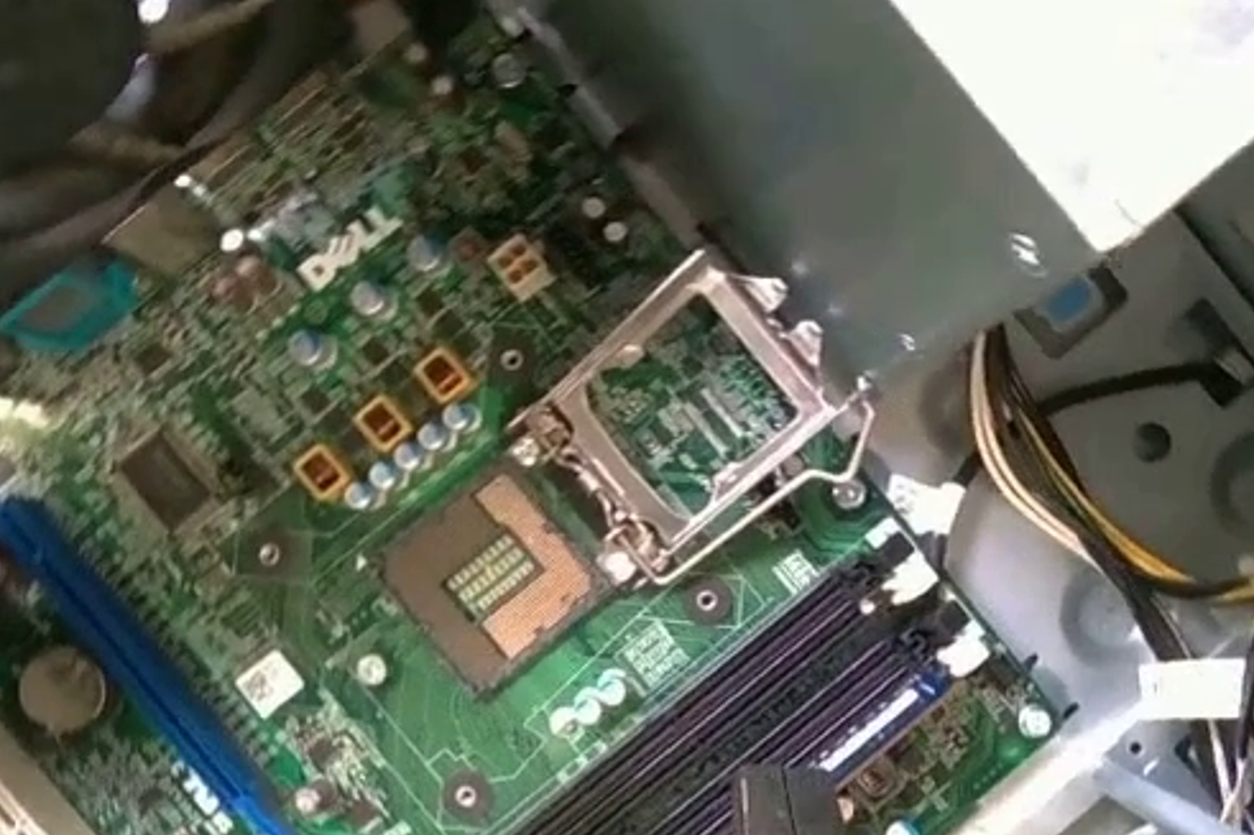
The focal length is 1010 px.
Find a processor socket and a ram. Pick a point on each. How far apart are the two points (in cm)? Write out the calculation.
Processor socket: pixel (494, 570), depth ≈ 24.2 cm
Ram: pixel (887, 718), depth ≈ 22.6 cm
Difference across the image ≈ 9.7 cm
Depth difference = 24.2 − 22.6 = 1.6 cm
Distance = √(difference across the image² + depth difference²) = √(9.7² + 1.6²) = 9.8 cm
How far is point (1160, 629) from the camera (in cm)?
24.5
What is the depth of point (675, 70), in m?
0.187
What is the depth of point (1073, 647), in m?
0.258
